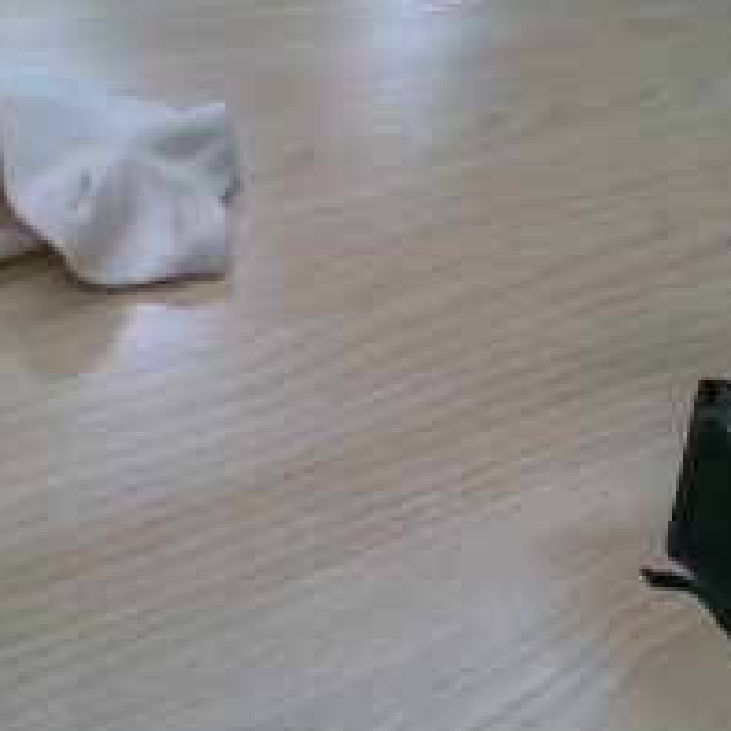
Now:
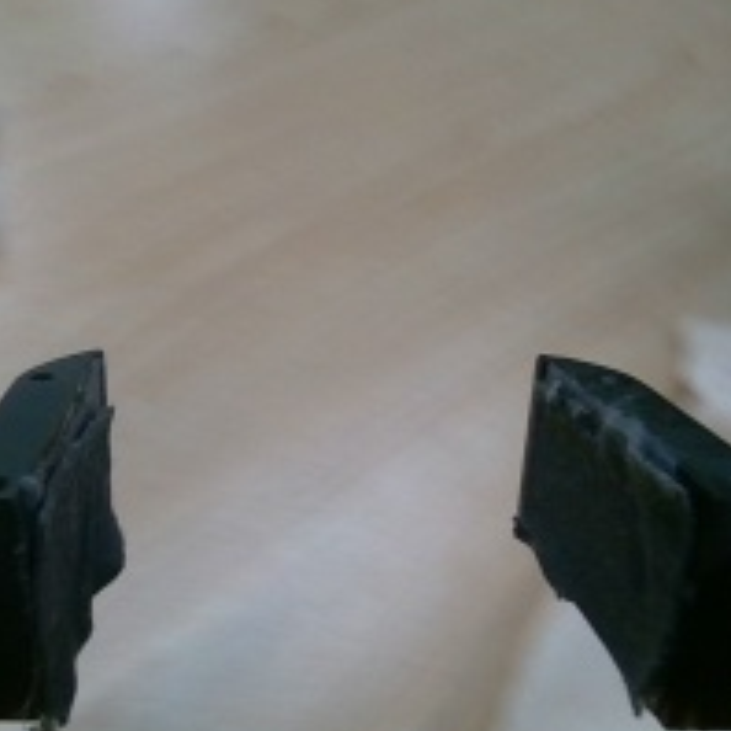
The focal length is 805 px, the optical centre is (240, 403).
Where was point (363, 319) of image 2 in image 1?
[524, 366]
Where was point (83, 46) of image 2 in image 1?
[322, 127]
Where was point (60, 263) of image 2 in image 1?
[275, 291]
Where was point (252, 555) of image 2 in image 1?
[389, 529]
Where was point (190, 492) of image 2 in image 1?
[346, 474]
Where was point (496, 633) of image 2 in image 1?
[592, 631]
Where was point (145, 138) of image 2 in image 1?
[361, 203]
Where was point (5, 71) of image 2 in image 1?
[256, 143]
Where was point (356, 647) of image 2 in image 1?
[462, 614]
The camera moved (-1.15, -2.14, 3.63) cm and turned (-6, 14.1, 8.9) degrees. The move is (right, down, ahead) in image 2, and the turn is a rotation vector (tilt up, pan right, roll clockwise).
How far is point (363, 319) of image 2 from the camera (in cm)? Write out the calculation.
Match in image 1: (524, 366)
Lens distortion: small
Corrected for the turn = (524, 366) rotated by (6, -14.1, -8.9) degrees = (303, 258)
Parallax in y = 258 - 319 = -61 px
Pixels from centre = 258 - 403 = -145 px
Depth = (focal length × move down - pixels from centre × move ahead) / parallax = (805 × (-2.14) - (-145) × 3.63) / (-61) = (-1722.7 - (-526.35)) / (-61) = -1196.35 / (-61) = 19.6 cm
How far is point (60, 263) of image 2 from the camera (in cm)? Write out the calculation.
Match in image 1: (275, 291)
Lens distortion: small
Corrected for the turn = (275, 291) rotated by (6, -14.1, -8.9) degrees = (48, 211)
Parallax in y = 211 - 263 = -52 px
Pixels from centre = 211 - 403 = -192 px
Depth = (focal length × move down - pixels from centre × move ahead) / parallax = (805 × (-2.14) - (-192) × 3.63) / (-52) = (-1722.7 - (-696.96)) / (-52) = -1025.74 / (-52) = 19.7 cm
